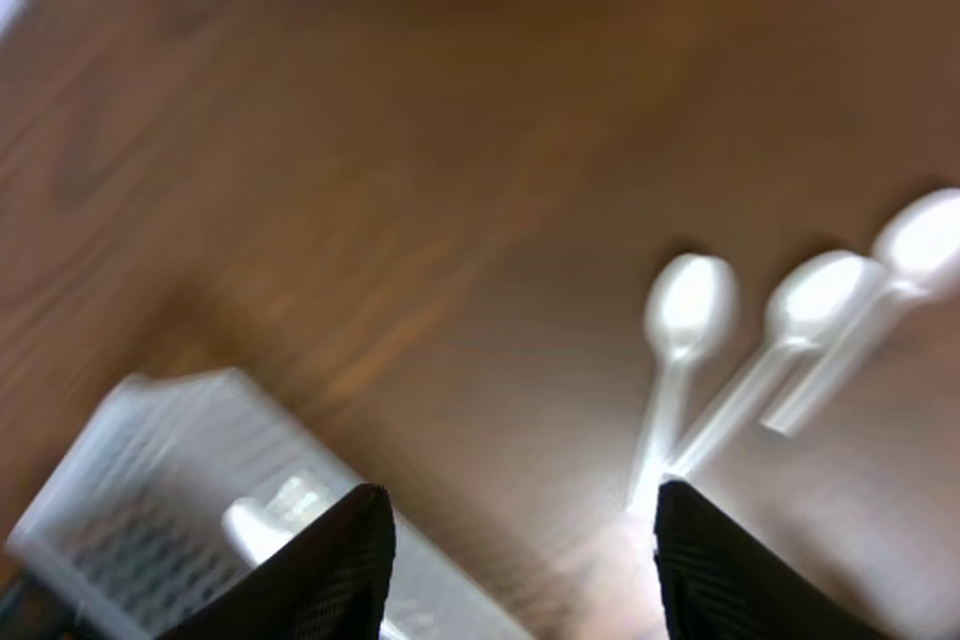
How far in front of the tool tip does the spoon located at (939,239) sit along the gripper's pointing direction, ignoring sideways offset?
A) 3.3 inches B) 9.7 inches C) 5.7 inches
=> B
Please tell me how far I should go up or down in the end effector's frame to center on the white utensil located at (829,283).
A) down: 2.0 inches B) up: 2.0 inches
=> A
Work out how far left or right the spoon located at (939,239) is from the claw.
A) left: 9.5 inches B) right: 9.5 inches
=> B
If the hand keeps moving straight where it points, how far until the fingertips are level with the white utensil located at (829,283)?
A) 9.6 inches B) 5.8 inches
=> A
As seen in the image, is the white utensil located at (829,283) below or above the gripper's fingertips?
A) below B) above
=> B
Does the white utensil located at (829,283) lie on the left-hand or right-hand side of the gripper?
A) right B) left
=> A
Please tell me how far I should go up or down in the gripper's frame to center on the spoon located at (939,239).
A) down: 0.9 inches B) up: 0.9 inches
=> A
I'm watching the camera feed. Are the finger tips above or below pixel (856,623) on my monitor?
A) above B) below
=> A
